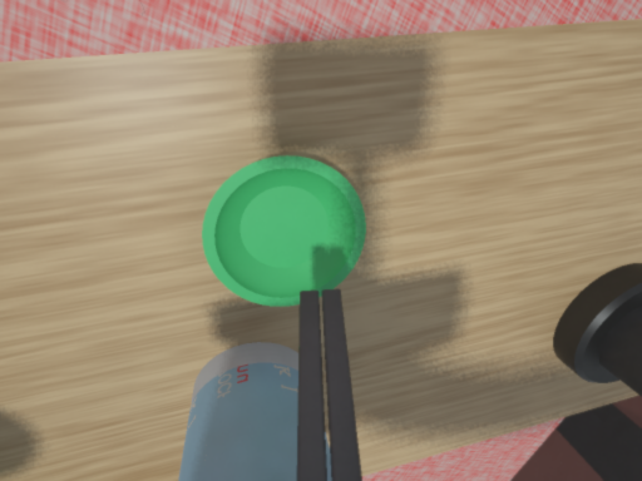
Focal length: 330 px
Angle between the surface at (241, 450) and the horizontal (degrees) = 90 degrees
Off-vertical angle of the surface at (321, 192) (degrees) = 50 degrees
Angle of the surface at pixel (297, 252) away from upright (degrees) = 90 degrees
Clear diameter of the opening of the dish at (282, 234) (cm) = 6.1 centimetres
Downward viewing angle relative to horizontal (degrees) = 62 degrees
